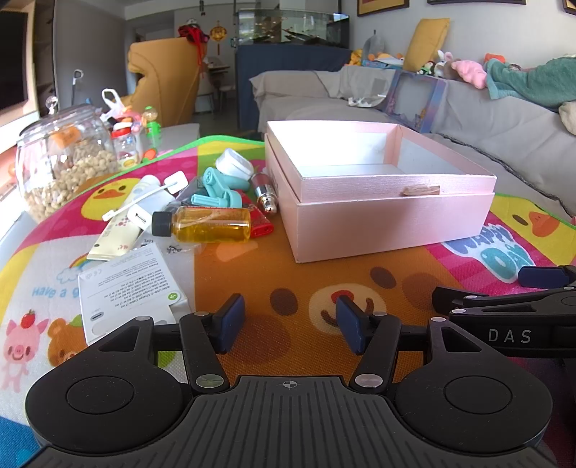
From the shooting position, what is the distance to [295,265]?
206 millimetres

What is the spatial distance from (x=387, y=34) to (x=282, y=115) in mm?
1139

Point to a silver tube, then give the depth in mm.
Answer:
(265, 194), 267 mm

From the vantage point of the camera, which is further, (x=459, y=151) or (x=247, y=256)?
(x=459, y=151)

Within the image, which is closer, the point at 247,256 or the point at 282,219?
the point at 247,256

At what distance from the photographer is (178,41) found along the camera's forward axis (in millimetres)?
1376

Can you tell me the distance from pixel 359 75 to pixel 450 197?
181.4 centimetres

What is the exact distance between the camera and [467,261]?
0.20 meters

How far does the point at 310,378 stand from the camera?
2.42 inches

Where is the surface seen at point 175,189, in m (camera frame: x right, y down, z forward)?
(-0.117, -0.049, 0.261)

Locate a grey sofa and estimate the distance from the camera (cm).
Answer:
(486,122), 75.6 cm

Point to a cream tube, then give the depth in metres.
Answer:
[121, 230], 0.220 metres

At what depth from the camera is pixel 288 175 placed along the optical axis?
0.20 meters

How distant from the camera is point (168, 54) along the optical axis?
4.596 feet

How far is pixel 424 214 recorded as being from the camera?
20.6 cm

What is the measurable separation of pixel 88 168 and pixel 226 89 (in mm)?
3662

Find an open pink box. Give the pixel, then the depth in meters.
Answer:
(392, 216), 0.201 meters

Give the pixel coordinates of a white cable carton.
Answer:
(133, 288)

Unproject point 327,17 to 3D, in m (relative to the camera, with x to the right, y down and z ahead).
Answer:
(0.372, -2.085, 1.903)

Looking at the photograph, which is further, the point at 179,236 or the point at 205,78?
the point at 205,78

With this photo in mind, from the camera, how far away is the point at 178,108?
1.82 meters

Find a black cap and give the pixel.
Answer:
(161, 224)

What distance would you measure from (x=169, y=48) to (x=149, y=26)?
168.40 inches
